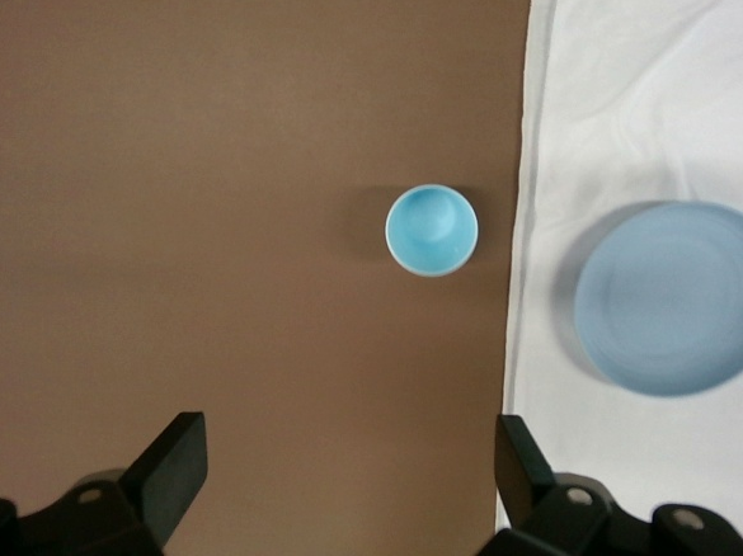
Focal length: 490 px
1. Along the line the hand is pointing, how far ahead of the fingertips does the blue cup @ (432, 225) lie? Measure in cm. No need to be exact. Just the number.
32
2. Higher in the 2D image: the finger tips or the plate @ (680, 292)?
the plate @ (680, 292)
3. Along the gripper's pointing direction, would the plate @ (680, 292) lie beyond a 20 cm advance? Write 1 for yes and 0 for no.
1
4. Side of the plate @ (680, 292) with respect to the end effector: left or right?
right
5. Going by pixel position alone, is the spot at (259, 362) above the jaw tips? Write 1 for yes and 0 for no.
1
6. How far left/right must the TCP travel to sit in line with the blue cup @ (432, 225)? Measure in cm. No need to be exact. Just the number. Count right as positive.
6
